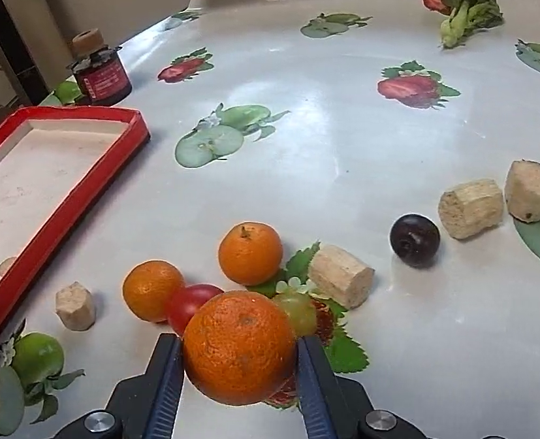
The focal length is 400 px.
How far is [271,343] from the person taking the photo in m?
0.11

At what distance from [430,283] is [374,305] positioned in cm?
3.4

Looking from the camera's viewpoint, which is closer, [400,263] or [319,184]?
[400,263]

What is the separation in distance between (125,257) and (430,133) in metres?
0.24

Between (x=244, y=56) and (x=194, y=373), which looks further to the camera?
(x=244, y=56)

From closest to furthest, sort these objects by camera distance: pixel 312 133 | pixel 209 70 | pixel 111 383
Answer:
pixel 111 383 → pixel 312 133 → pixel 209 70

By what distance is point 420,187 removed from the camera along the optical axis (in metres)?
0.25

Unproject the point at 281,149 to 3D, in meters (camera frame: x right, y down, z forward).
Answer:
(0.009, -0.053, 0.303)

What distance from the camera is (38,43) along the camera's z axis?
160.9 centimetres

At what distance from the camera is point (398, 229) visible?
0.21m

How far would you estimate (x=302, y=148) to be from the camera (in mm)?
300

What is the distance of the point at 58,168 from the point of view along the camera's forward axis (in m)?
0.34

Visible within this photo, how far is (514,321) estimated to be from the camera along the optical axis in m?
0.18

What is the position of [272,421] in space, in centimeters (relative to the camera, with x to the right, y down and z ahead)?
(0.3, 9.2, 16.8)

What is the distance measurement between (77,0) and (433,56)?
6.557 ft

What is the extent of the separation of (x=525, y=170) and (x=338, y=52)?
0.27 m

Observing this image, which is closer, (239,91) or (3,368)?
(3,368)

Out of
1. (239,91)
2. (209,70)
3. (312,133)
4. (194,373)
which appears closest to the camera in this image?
(194,373)

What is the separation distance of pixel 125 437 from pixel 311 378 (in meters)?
0.05

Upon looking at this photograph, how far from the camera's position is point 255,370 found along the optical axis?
105 millimetres

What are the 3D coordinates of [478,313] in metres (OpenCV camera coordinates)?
(0.109, 0.047, 0.185)

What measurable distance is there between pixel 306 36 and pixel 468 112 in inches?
9.45

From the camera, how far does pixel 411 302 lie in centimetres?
19.8
